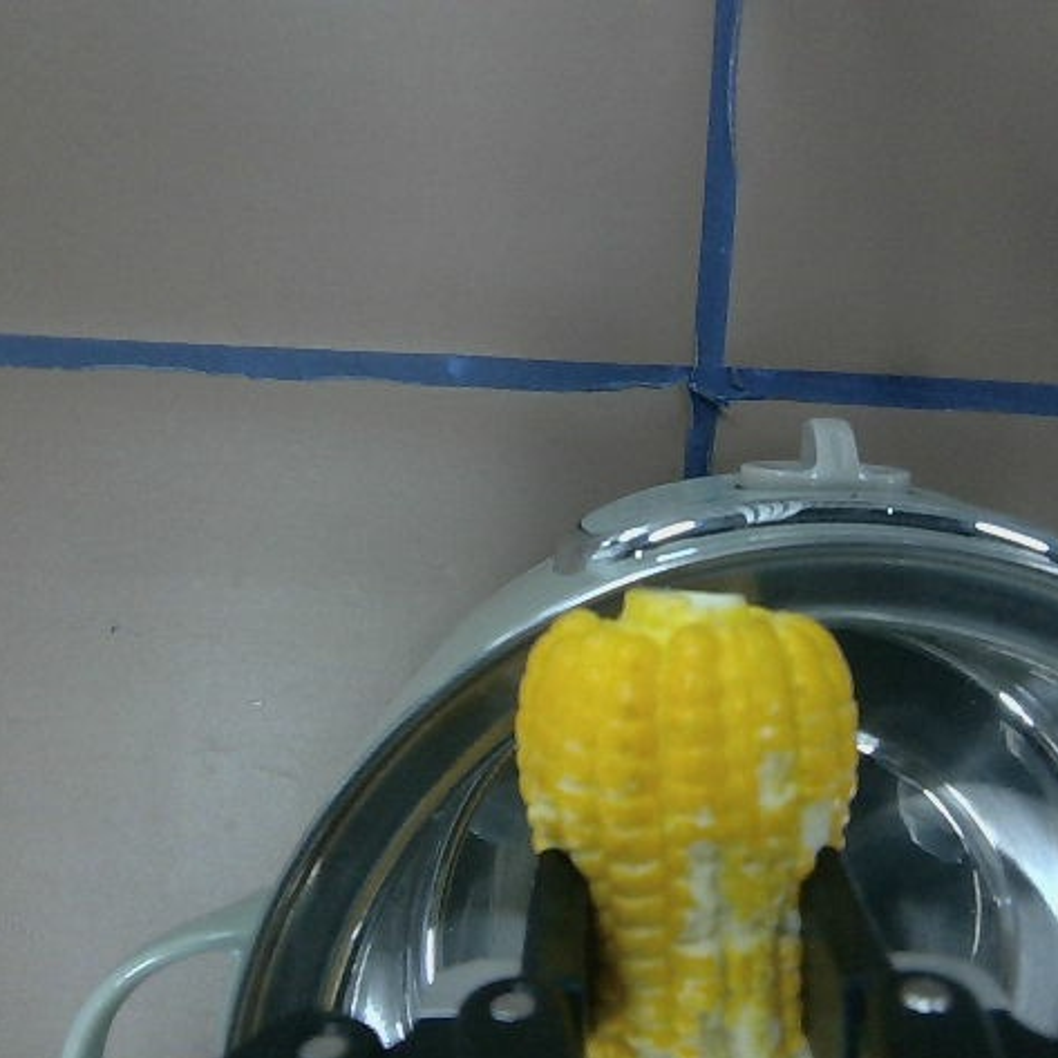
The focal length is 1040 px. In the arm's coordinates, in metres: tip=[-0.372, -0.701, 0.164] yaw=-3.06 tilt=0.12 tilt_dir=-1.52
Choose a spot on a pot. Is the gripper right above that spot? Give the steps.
Pot: pixel (824, 526)
Spot straight below the gripper: (685, 912)
Gap right in the picture ≈ 0.030 m
Gap up in the picture ≈ 0.060 m
Picture right, in the arm's axes = (cos(yaw), sin(yaw)) = (cos(-3.06), sin(-3.06)) = (-0.997, -0.082)
Picture up, in the arm's axes = (-sin(yaw), cos(yaw)) = (0.082, -0.997)
Move = gap right · picture right + gap up · picture up = 0.030 · (-0.997, -0.082) + 0.060 · (0.082, -0.997) = (-0.025, -0.062) m
New position = tip + move = (-0.372, -0.701) + (-0.025, -0.062) = (-0.397, -0.763) m
Length of the move = √((-0.025)² + (-0.062)²) = 0.067 m
Lined up (within 0.02 m)? 0.067 ≥ 0.02, so no
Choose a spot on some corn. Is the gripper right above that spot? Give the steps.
Corn: pixel (690, 741)
Spot straight below the gripper: (685, 912)
Gap right in the picture ≈ 0.000 m
Gap up in the picture ≈ 0.029 m
Picture right, in the arm's axes = (cos(yaw), sin(yaw)) = (cos(-3.06), sin(-3.06)) = (-0.997, -0.082)
Picture up, in the arm's axes = (-sin(yaw), cos(yaw)) = (0.082, -0.997)
Move = gap right · picture right + gap up · picture up = 0.000 · (-0.997, -0.082) + 0.029 · (0.082, -0.997) = (0.002, -0.029) m
New position = tip + move = (-0.372, -0.701) + (0.002, -0.029) = (-0.370, -0.730) m
Length of the move = √(0.002² + (-0.029)²) = 0.029 m
Lined up (within 0.02 m)? 0.029 ≥ 0.02, so no
